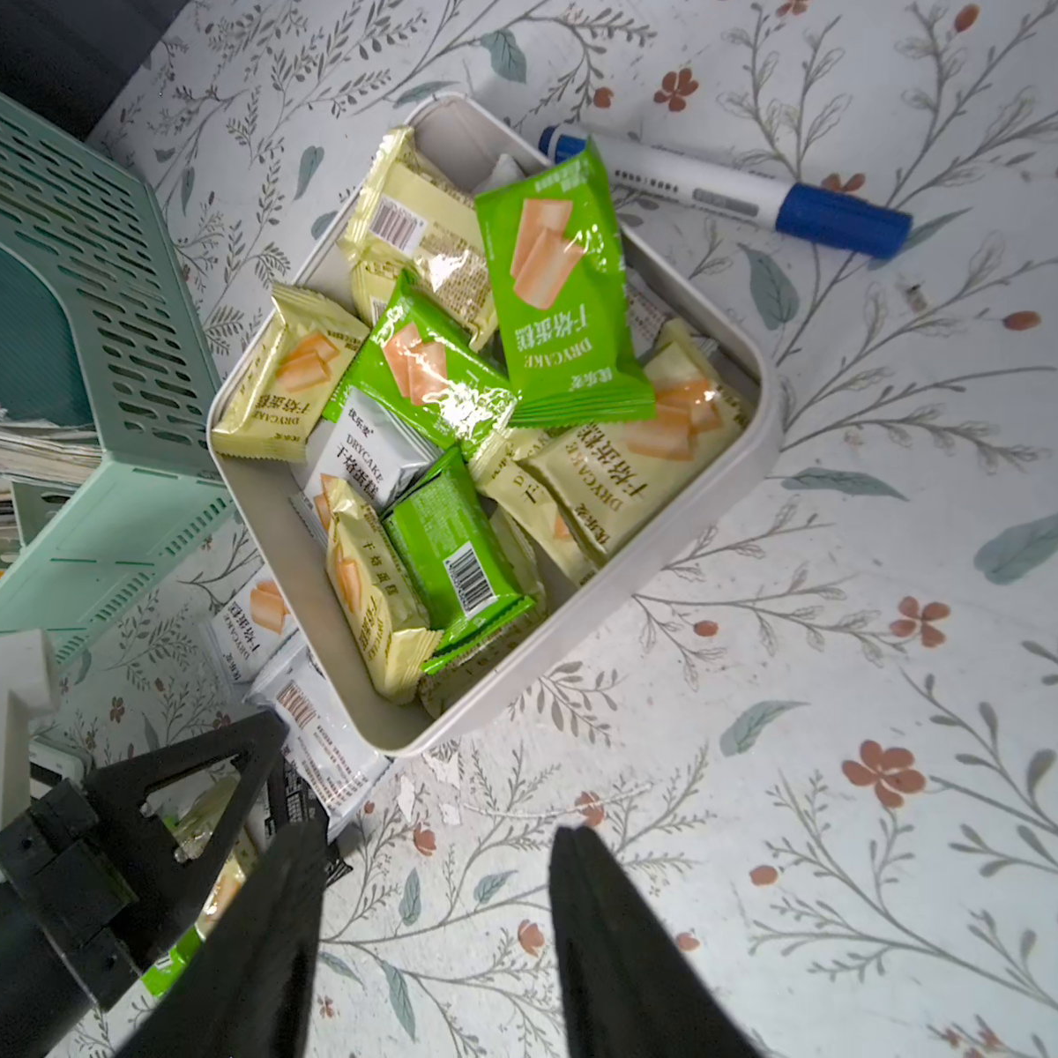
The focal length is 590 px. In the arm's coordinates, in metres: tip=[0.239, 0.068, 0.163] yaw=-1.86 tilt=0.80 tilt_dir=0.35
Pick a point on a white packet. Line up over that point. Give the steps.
White packet: pixel (340, 765)
Going straight down, the gripper lands at: (657, 719)
Gap right in the image ≈ -0.142 m
Gap up in the image ≈ -0.031 m
Image right, in the arm's axes = (cos(yaw), sin(yaw)) = (cos(-1.86), sin(-1.86)) = (-0.285, -0.958)
Image up, in the arm's axes = (-sin(yaw), cos(yaw)) = (0.958, -0.285)
Move = gap right × image right + gap up × image up = -0.142 × (-0.285, -0.958) + (-0.031) × (0.958, -0.285) = (0.011, 0.145) m
New position = tip + move = (0.239, 0.068) + (0.011, 0.145) = (0.250, 0.213) m
Distance to move = √(0.011² + 0.145²) = 0.145 m
Lined up already (within 0.02 m)? 0.145 ≥ 0.02, so no
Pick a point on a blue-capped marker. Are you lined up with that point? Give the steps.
Blue-capped marker: pixel (816, 214)
Going straight down, the gripper lands at: (657, 719)
Gap right in the image ≈ 0.063 m
Gap up in the image ≈ 0.162 m
Image right, in the arm's axes = (cos(yaw), sin(yaw)) = (cos(-1.86), sin(-1.86)) = (-0.285, -0.958)
Image up, in the arm's axes = (-sin(yaw), cos(yaw)) = (0.958, -0.285)
Move = gap right × image right + gap up × image up = 0.063 × (-0.285, -0.958) + 0.162 × (0.958, -0.285) = (0.137, -0.107) m
New position = tip + move = (0.239, 0.068) + (0.137, -0.107) = (0.376, -0.039) m
Distance to move = √(0.137² + (-0.107)²) = 0.174 m
Lined up (within 0.02 m)? 0.174 ≥ 0.02, so no
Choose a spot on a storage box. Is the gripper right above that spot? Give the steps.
Storage box: pixel (464, 137)
Going straight down, the gripper lands at: (657, 719)
Gap right in the image ≈ -0.061 m
Gap up in the image ≈ 0.225 m
Image right, in the arm's axes = (cos(yaw), sin(yaw)) = (cos(-1.86), sin(-1.86)) = (-0.285, -0.958)
Image up, in the arm's axes = (-sin(yaw), cos(yaw)) = (0.958, -0.285)
Move = gap right × image right + gap up × image up = -0.061 × (-0.285, -0.958) + 0.225 × (0.958, -0.285) = (0.233, -0.006) m
New position = tip + move = (0.239, 0.068) + (0.233, -0.006) = (0.472, 0.062) m
Distance to move = √(0.233² + (-0.006)²) = 0.233 m
Lined up (within 0.02 m)? 0.233 ≥ 0.02, so no
